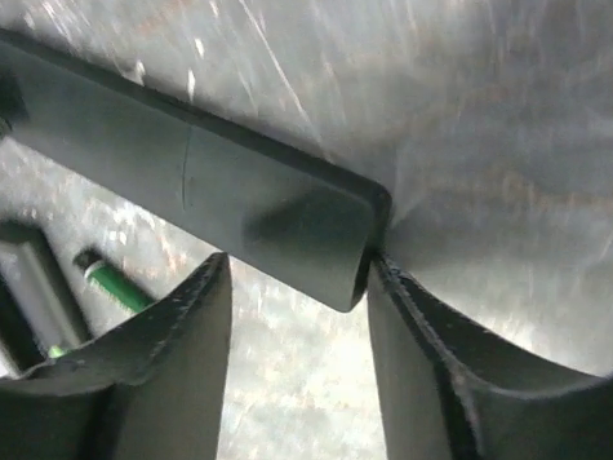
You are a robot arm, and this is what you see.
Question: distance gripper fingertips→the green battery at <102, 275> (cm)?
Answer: 11.4cm

